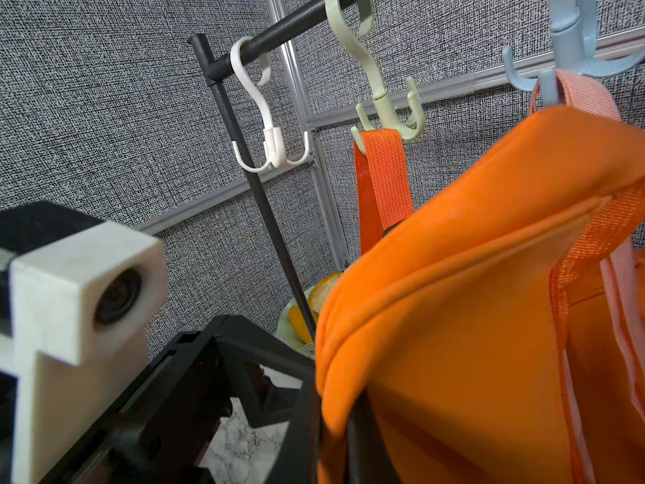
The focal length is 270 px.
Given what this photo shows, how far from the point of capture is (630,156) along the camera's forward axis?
0.073 meters

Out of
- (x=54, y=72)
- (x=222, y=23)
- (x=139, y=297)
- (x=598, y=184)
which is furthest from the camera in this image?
(x=222, y=23)

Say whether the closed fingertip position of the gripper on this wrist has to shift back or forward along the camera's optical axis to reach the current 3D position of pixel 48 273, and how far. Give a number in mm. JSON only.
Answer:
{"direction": "back", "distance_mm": 24}

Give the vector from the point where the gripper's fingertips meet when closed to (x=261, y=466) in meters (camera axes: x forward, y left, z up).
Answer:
(0.408, 0.114, -0.330)

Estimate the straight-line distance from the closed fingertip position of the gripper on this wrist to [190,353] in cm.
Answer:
8.3

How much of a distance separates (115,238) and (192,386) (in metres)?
0.077

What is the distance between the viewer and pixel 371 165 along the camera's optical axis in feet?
0.771

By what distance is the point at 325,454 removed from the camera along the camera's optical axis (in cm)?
7.1

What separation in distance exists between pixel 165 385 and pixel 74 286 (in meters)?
0.071

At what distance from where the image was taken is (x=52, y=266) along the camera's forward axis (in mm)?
74

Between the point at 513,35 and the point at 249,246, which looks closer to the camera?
the point at 513,35

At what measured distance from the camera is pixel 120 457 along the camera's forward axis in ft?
0.354

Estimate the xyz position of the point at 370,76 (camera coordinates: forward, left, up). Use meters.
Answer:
(0.229, -0.042, 0.134)

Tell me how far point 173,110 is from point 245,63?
0.421m

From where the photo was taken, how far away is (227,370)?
6.04 inches

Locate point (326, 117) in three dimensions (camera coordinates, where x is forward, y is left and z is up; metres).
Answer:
(0.755, -0.013, 0.326)

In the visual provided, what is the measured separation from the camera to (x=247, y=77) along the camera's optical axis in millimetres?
273

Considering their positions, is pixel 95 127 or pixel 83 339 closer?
pixel 83 339

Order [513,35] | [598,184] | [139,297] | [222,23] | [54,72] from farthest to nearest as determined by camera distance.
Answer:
[222,23], [54,72], [513,35], [139,297], [598,184]

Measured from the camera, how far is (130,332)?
9.5 cm

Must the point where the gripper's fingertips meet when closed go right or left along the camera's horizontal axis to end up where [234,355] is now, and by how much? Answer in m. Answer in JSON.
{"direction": "left", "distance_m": 0.052}

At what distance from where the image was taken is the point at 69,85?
49.1 centimetres

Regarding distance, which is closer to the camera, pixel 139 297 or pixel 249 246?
pixel 139 297

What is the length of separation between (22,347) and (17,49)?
2.075 feet

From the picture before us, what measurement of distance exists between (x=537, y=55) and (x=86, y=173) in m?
0.814

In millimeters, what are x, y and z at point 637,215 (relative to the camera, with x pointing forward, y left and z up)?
(86, -107, 8)

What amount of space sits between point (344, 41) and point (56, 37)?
57.0cm
